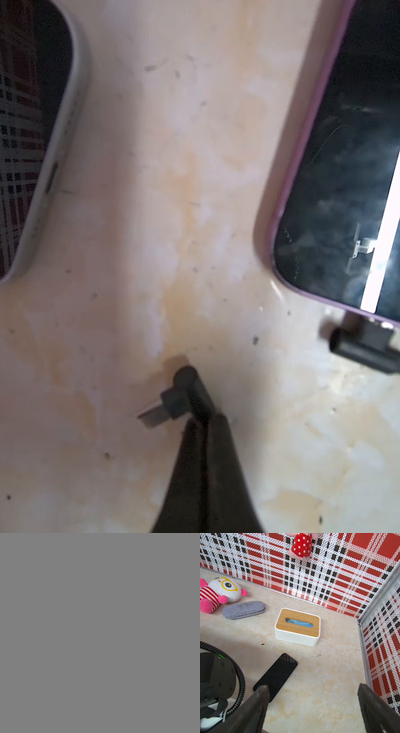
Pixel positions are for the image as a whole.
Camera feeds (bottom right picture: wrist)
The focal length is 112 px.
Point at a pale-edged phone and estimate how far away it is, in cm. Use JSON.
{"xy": [277, 676], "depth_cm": 36.6}
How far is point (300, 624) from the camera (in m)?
0.458
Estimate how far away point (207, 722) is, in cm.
20.0
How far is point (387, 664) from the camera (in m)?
0.448
